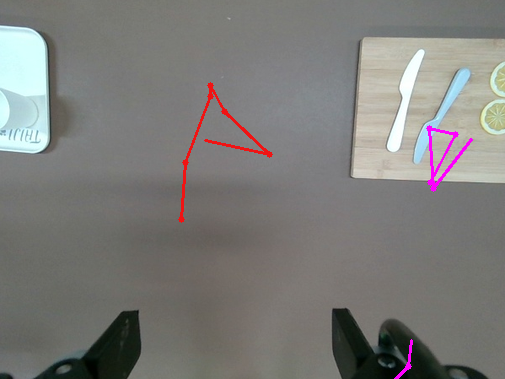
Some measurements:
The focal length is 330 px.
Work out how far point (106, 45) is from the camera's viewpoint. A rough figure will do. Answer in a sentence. Its depth is about 0.59 m.
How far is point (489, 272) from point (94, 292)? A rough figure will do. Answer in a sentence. The distance is about 0.78 m.
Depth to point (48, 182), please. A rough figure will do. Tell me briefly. Approximately 0.64 m.
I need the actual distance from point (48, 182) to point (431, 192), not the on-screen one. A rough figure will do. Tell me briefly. Just about 0.73 m.
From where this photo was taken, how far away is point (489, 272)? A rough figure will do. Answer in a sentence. The depth is 0.61 m.
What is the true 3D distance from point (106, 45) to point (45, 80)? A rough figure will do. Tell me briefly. Just about 0.13 m.
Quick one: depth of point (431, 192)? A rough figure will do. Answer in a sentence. The camera is 0.59 m from point (431, 192).
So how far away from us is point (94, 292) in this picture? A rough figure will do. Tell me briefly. Depth: 0.67 m.
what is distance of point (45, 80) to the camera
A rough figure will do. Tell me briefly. Somewhere near 0.60 m.
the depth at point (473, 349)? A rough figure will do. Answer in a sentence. Its depth is about 0.63 m.
